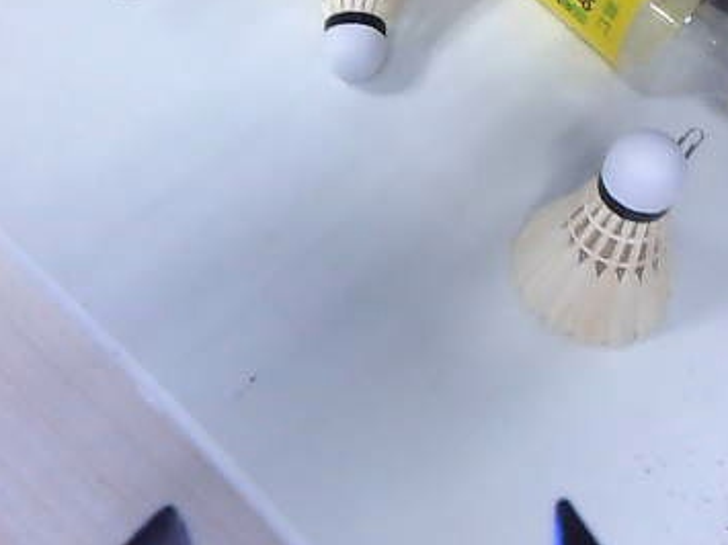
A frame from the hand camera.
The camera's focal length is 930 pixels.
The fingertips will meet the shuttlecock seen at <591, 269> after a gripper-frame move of 0.049 m to the right, 0.125 m down and 0.197 m forward.
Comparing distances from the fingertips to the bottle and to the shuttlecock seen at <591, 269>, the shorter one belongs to the shuttlecock.
